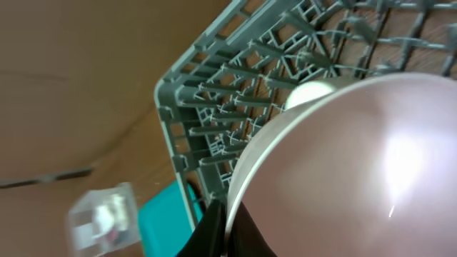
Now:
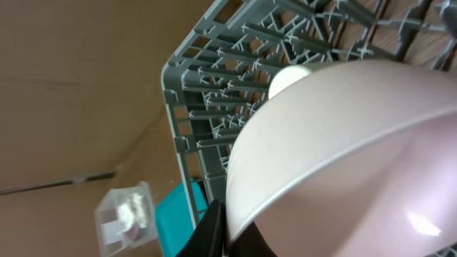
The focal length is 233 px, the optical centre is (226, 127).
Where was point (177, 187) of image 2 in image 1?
[164, 188]
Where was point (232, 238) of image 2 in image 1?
on the gripper
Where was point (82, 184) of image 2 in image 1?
[50, 183]
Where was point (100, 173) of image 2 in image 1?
[73, 172]
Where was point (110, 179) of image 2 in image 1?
[84, 178]
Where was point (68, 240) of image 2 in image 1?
[34, 246]
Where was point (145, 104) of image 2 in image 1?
[132, 102]
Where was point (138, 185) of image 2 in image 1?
[118, 186]
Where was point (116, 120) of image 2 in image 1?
[98, 117]
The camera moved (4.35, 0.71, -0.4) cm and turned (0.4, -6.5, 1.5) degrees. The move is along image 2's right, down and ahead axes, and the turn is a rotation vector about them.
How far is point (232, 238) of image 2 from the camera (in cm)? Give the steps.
In image 1: it moves with the camera, so can't triangulate
Depth: about 6.7 cm
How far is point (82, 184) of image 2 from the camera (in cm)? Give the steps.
In image 1: (50, 183)
Lens distortion: small
With the camera's turn undone = (50, 183) rotated by (-0.4, 6.5, -1.5) degrees = (90, 184)
Shift in x = 90 - 82 = 8 px, too small to triangulate
Depth: about 115.1 cm
